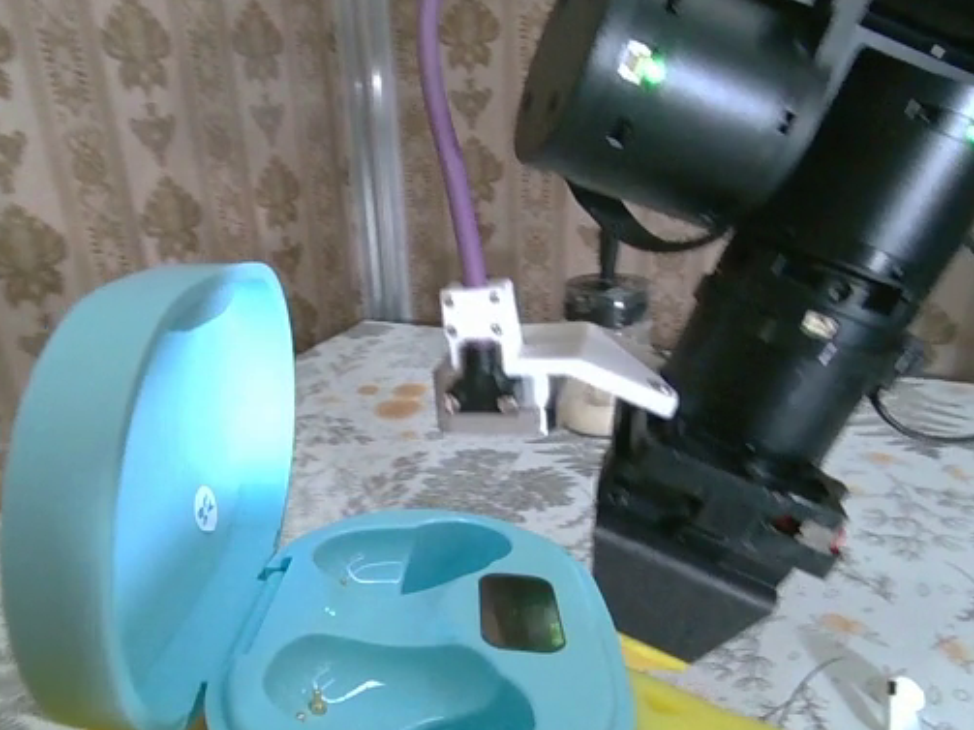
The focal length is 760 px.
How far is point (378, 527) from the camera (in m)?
0.100
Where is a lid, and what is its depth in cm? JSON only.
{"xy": [144, 488], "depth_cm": 7.1}
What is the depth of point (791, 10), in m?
0.177
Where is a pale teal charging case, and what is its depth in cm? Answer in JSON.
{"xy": [425, 699], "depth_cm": 7.3}
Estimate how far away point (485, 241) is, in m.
0.833
